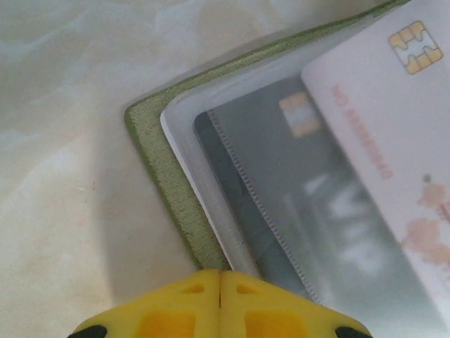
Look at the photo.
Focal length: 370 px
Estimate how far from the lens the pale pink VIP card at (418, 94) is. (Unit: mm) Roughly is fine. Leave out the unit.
81
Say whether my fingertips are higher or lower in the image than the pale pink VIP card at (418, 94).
lower
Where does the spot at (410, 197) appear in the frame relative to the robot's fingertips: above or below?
above
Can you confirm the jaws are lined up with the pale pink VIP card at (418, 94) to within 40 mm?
no
